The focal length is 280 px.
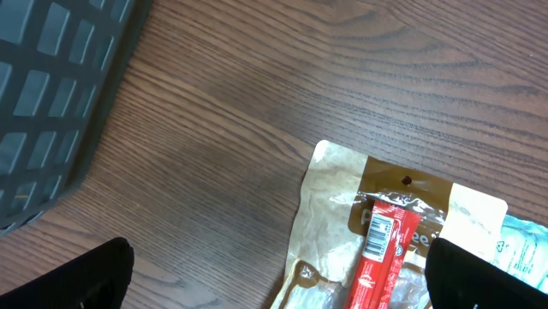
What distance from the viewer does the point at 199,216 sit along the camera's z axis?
24.8 cm

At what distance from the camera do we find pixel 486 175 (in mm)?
231

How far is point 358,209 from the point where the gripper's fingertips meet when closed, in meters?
0.151

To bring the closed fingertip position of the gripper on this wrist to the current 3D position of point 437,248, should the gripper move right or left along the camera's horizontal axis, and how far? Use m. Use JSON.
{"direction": "right", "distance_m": 0.050}

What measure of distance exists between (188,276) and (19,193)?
0.473ft

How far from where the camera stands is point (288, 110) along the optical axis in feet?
0.778

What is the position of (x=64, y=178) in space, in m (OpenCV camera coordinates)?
(-0.161, 0.017, 0.210)

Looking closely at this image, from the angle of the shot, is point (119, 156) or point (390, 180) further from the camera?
point (119, 156)

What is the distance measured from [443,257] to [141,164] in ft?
0.786

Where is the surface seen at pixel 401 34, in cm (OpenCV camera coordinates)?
(10.4, -9.9, 22.8)

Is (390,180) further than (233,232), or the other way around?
(233,232)

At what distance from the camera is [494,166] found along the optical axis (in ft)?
0.754

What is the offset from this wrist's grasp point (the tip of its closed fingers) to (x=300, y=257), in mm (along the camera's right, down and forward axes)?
(23, 54, 146)

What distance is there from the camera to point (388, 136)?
234 millimetres

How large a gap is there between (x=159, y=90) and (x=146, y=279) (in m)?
0.173

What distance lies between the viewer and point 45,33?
5.57 inches

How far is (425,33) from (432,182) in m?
0.122

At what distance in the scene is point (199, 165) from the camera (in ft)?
0.805

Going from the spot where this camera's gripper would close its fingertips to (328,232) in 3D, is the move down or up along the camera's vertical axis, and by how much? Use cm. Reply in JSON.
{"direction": "down", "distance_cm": 3.1}

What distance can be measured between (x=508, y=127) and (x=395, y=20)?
0.129 metres

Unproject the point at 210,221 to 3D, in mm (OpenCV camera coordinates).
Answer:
(-58, 59, 248)

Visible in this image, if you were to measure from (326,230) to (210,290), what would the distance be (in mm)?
120

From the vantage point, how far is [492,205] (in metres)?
0.218

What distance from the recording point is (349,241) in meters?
0.230
